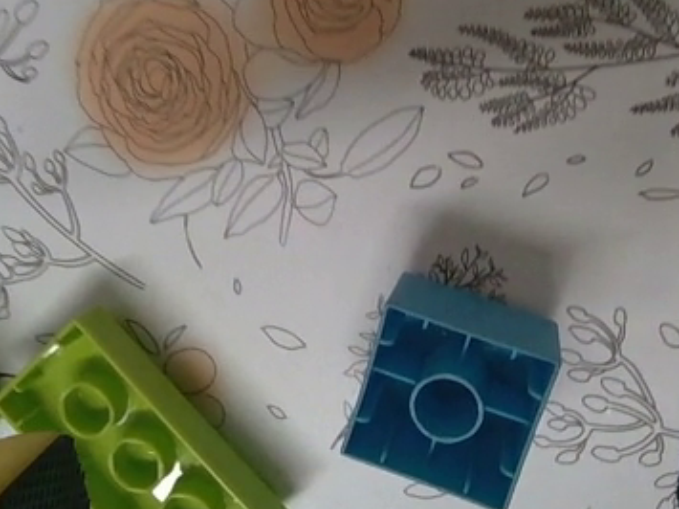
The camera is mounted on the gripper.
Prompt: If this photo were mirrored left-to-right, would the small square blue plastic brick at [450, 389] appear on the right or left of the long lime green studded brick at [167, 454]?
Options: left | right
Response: left

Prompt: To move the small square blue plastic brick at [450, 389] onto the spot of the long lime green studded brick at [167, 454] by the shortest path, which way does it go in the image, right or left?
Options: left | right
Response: left

